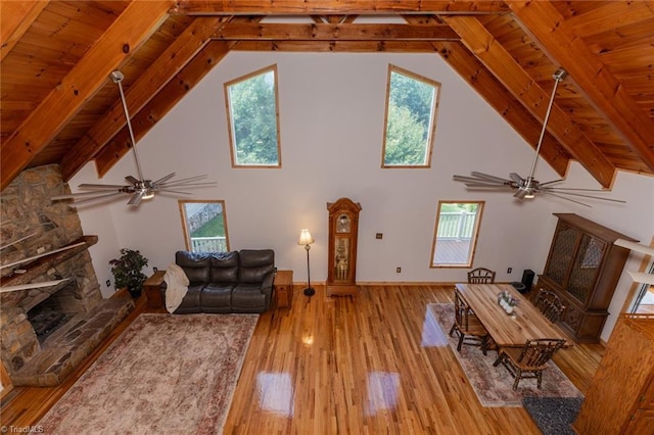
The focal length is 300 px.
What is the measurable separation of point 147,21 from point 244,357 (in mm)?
4500

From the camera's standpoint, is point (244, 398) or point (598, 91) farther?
point (244, 398)

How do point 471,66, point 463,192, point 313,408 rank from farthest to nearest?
point 463,192, point 471,66, point 313,408

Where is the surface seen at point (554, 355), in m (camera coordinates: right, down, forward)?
(3.65, 2.22, 4.78)

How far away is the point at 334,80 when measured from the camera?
17.3 ft

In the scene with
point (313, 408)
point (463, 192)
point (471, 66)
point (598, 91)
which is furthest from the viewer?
point (463, 192)

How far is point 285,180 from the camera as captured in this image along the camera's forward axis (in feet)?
19.3

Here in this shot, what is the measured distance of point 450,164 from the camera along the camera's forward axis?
583 centimetres

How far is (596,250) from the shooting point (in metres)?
4.70

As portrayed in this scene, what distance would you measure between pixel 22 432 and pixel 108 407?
856mm

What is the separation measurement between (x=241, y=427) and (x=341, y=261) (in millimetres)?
3215

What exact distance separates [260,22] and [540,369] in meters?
6.29

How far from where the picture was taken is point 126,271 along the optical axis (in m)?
5.88

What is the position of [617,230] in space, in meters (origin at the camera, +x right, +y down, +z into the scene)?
(4.71, 0.21, 4.82)

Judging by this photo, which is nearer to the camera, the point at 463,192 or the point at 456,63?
the point at 456,63

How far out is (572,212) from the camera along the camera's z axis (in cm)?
562

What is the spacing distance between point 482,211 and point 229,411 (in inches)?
225

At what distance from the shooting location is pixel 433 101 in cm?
548

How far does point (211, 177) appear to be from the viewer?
19.2ft

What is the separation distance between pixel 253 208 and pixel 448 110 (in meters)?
4.18

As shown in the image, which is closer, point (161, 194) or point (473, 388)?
point (473, 388)

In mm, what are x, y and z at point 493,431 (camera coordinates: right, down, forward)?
(2037, 2627, 3650)

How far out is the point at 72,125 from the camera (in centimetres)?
423
